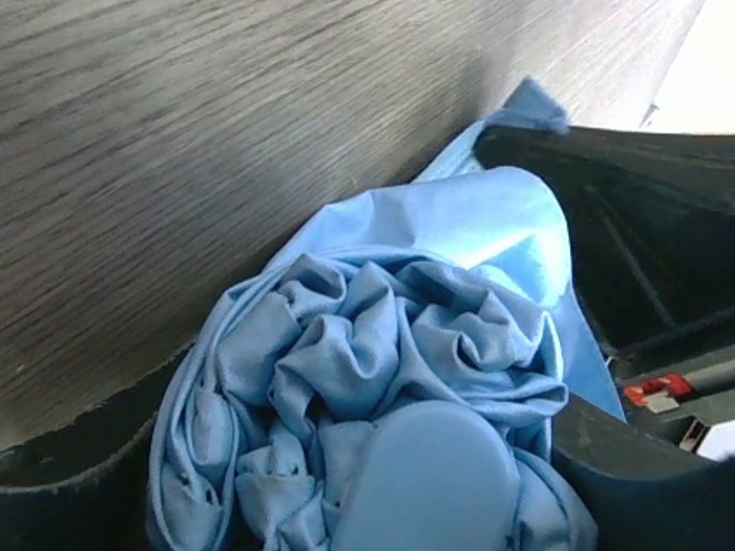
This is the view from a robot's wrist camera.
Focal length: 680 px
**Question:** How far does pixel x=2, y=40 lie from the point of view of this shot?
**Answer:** 70 millimetres.

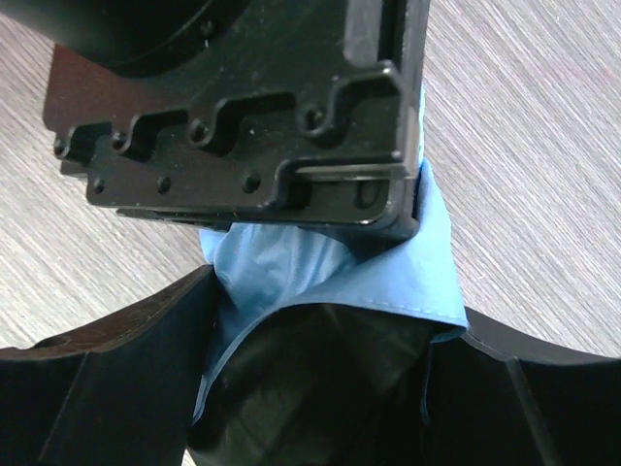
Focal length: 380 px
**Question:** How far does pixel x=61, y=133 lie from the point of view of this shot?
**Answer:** 77 millimetres.

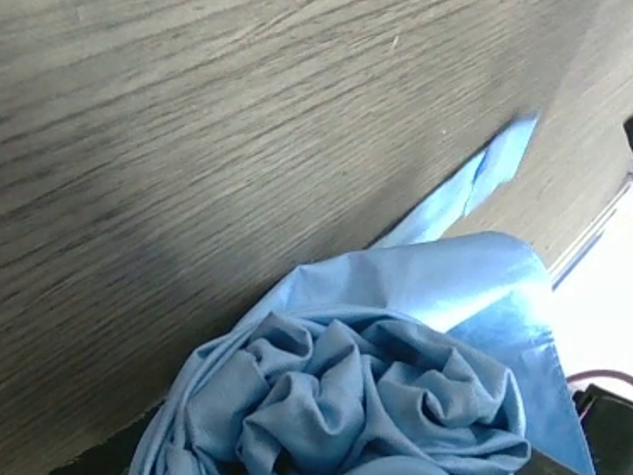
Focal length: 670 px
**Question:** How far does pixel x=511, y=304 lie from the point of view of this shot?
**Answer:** 168 millimetres.

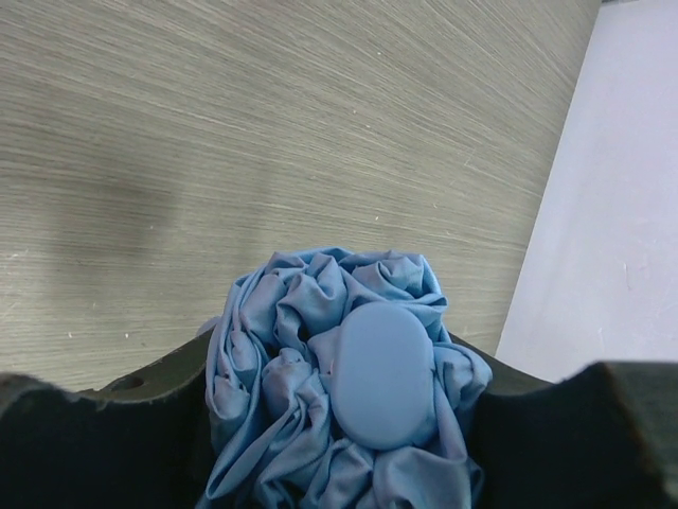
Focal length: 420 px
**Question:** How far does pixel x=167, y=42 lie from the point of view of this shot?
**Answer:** 259 millimetres.

